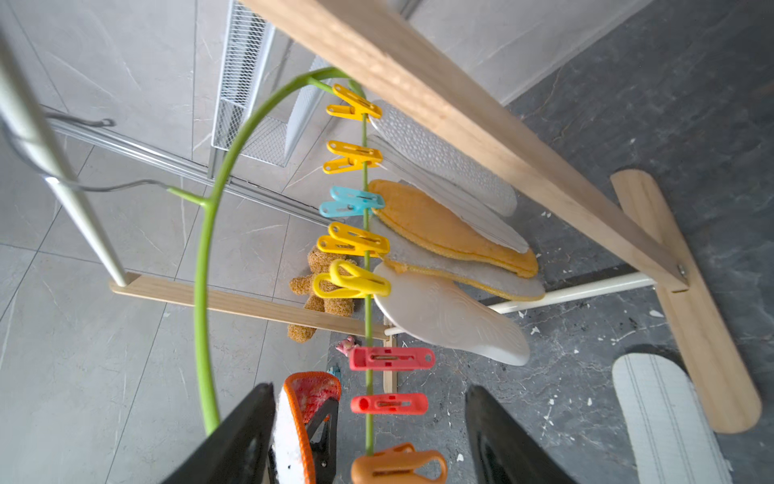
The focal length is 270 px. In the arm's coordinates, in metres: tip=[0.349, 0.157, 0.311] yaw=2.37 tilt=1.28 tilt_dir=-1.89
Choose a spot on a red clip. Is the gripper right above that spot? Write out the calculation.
Red clip: pixel (389, 404)
Spot straight below the gripper: (659, 420)
Offset right in the picture ≈ -0.070 m
Offset up in the picture ≈ 0.005 m
Picture right, in the arm's axes = (cos(yaw), sin(yaw)) = (cos(2.37), sin(2.37)) = (-0.717, 0.697)
Picture up, in the arm's axes = (-sin(yaw), cos(yaw)) = (-0.697, -0.717)
Move = offset right * picture right + offset up * picture up = -0.070 * (-0.717, 0.697) + 0.005 * (-0.697, -0.717) = (0.047, -0.052) m
New position = tip + move = (0.349, 0.157) + (0.047, -0.052) = (0.396, 0.105) m
Distance to move = sqrt(0.047^2 + (-0.052)^2) = 0.070 m
Lined up (within 0.02 m)? 0.070 >= 0.02, so no
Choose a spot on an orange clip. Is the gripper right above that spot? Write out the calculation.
Orange clip: pixel (398, 465)
Spot straight below the gripper: (659, 420)
Offset right in the picture ≈ -0.069 m
Offset up in the picture ≈ -0.025 m
Picture right, in the arm's axes = (cos(yaw), sin(yaw)) = (cos(2.37), sin(2.37)) = (-0.717, 0.697)
Picture up, in the arm's axes = (-sin(yaw), cos(yaw)) = (-0.697, -0.717)
Move = offset right * picture right + offset up * picture up = -0.069 * (-0.717, 0.697) + (-0.025) * (-0.697, -0.717) = (0.067, -0.030) m
New position = tip + move = (0.349, 0.157) + (0.067, -0.030) = (0.416, 0.127) m
Distance to move = sqrt(0.067^2 + (-0.030)^2) = 0.073 m
Lined up (within 0.02 m)? 0.073 >= 0.02, so no
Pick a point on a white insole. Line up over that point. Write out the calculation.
White insole: pixel (452, 323)
Spot straight below the gripper: (659, 420)
Offset right in the picture ≈ -0.065 m
Offset up in the picture ≈ 0.064 m
Picture right, in the arm's axes = (cos(yaw), sin(yaw)) = (cos(2.37), sin(2.37)) = (-0.717, 0.697)
Picture up, in the arm's axes = (-sin(yaw), cos(yaw)) = (-0.697, -0.717)
Move = offset right * picture right + offset up * picture up = -0.065 * (-0.717, 0.697) + 0.064 * (-0.697, -0.717) = (0.002, -0.091) m
New position = tip + move = (0.349, 0.157) + (0.002, -0.091) = (0.351, 0.066) m
Distance to move = sqrt(0.002^2 + (-0.091)^2) = 0.091 m
Lined up to begin with (within 0.02 m)? 0.091 >= 0.02, so no
